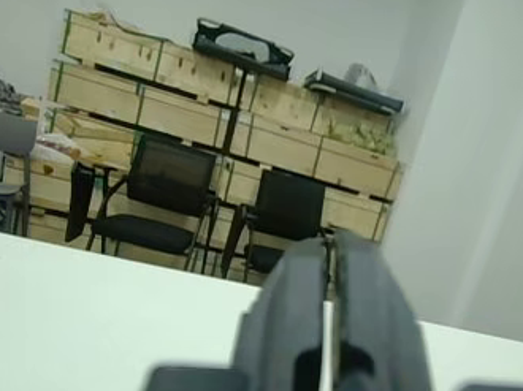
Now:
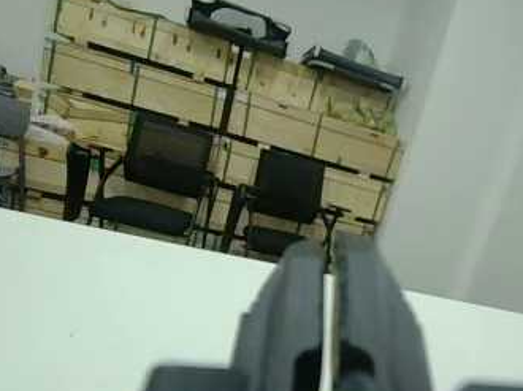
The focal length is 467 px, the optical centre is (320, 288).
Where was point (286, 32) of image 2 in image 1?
[289, 56]
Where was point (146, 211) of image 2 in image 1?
[148, 229]
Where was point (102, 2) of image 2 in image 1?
[109, 25]
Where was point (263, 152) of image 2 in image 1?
[265, 173]
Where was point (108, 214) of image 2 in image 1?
[110, 232]
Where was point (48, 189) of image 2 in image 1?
[52, 206]
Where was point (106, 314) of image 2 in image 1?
[104, 344]
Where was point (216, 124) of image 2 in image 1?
[219, 144]
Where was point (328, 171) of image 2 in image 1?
[329, 192]
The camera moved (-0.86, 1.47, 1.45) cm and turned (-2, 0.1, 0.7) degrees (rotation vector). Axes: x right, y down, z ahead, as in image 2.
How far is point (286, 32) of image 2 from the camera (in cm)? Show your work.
In image 1: (289, 56)
Lens distortion: small
Corrected for the turn = (289, 56) rotated by (2, -0.1, -0.7) degrees = (285, 36)
Shift in y = 36 - 32 = 4 px, too small to triangulate
Depth by eye ≈ 253.0 cm
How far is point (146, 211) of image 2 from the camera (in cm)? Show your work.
In image 1: (148, 229)
Lens distortion: small
Corrected for the turn = (148, 229) rotated by (2, -0.1, -0.7) degrees = (145, 214)
Shift in y = 214 - 211 = 3 px, too small to triangulate
Depth by eye ≈ 224.7 cm
